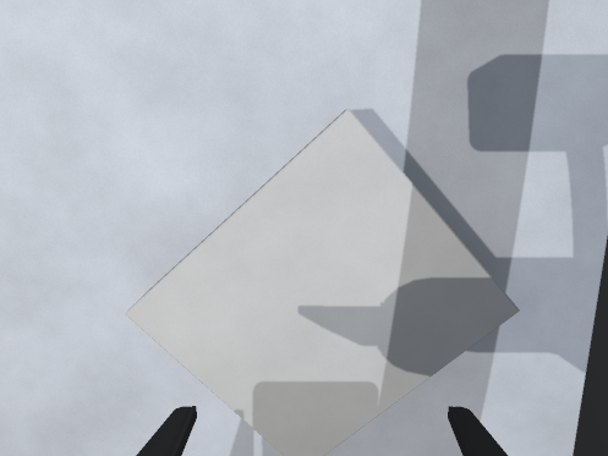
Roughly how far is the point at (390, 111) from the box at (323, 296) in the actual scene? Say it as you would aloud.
Ten centimetres
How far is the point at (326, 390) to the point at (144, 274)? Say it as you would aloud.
Twelve centimetres
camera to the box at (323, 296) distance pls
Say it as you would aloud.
Nineteen centimetres
